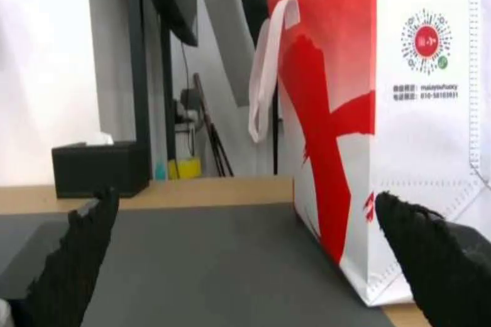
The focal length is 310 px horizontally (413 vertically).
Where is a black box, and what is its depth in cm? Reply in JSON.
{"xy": [87, 169], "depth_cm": 71.8}
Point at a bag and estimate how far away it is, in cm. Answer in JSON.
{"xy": [371, 51], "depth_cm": 28.1}
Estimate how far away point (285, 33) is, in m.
0.359
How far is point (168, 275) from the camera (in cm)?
38.6
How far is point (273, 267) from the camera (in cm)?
39.3
